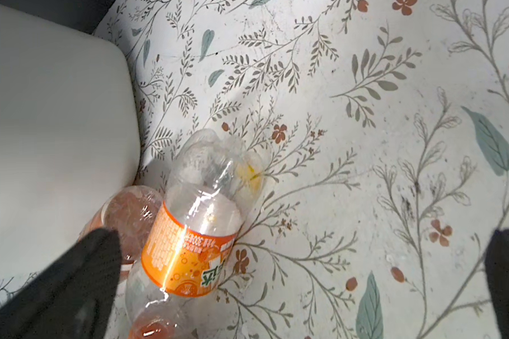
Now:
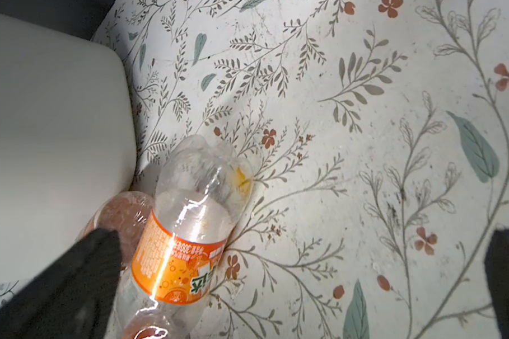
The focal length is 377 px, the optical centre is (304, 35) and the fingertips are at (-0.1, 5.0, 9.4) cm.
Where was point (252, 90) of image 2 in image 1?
[262, 86]
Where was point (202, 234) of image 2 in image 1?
[214, 227]
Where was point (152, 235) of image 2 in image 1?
[163, 227]
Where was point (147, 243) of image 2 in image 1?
[158, 235]
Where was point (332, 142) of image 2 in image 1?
[345, 137]
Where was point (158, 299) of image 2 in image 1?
[169, 291]
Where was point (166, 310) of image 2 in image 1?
[176, 303]
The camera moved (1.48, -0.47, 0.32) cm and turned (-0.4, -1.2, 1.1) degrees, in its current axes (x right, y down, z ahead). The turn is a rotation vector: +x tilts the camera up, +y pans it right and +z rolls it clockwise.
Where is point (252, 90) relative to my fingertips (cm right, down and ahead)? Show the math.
Same point in image 1: (262, 86)
Lens distortion: small
Without the rotation = (262, 86) rotated by (0.4, 1.2, -1.1) degrees = (271, 84)
Parallax in x = 271 − 252 = 19 px
Pixels from centre = 271 − 304 = -33 px
Depth = (focal length × move right − pixels from centre × move ahead) ÷ parallax = (377 × 1.48 − (-33) × 0.32) ÷ 19 = (557.96 − (-10.56)) ÷ 19 = 568.52 ÷ 19 = 29.9 cm
Right of the camera ≈ -4.1 cm
Down from the camera ≈ 4.1 cm
From the fingertips = (right, down, depth) − fingertips = (-4.1, 4.1, 29.9) − (-0.1, 5.0, 9.4) = (-4.0, -0.9, 20.5) cm
Would the fingertips close on that exact spot? no
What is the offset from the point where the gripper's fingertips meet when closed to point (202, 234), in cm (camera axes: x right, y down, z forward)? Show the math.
Same point in image 1: (214, 227)
Lens distortion: small
Without the rotation = (214, 227) rotated by (0.4, 1.2, -1.1) degrees = (226, 224)
Parallax in x = 226 − 202 = 24 px
Pixels from centre = 226 − 304 = -78 px
Depth = (focal length × move right − pixels from centre × move ahead) ÷ parallax = (377 × 1.48 − (-78) × 0.32) ÷ 24 = (557.96 − (-24.96)) ÷ 24 = 582.92 ÷ 24 = 24.3 cm
Right of the camera ≈ -6.6 cm
Down from the camera ≈ 12.0 cm
From the fingertips = (right, down, depth) − fingertips = (-6.6, 12.0, 24.3) − (-0.1, 5.0, 9.4) = (-6.5, 7.0, 14.9) cm
Would the fingertips close on that exact spot? no
